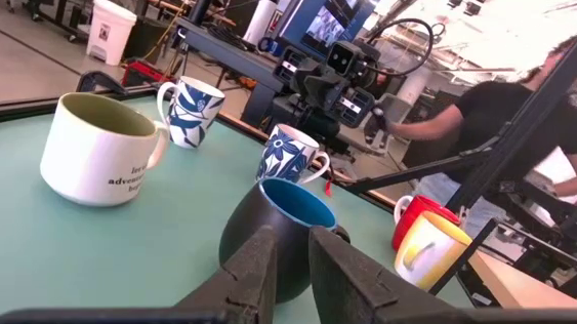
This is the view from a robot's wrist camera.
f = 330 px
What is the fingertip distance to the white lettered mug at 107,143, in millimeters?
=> About 260 millimeters.
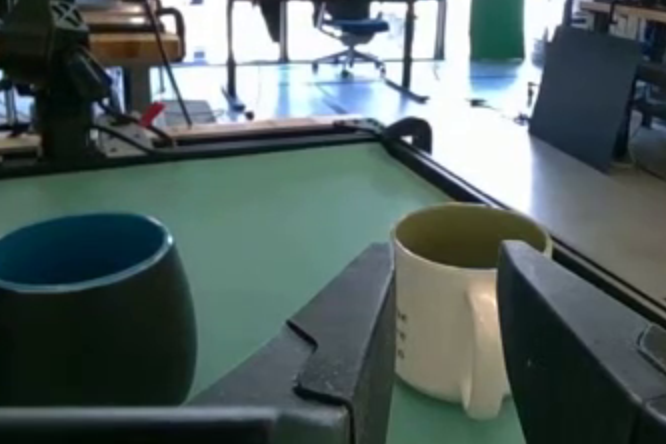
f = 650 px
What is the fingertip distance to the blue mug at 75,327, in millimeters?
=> About 203 millimeters.
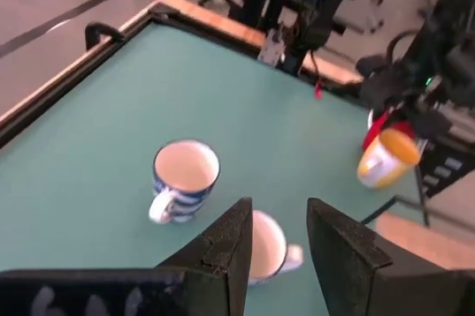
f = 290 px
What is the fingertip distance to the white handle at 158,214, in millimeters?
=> About 264 millimeters.
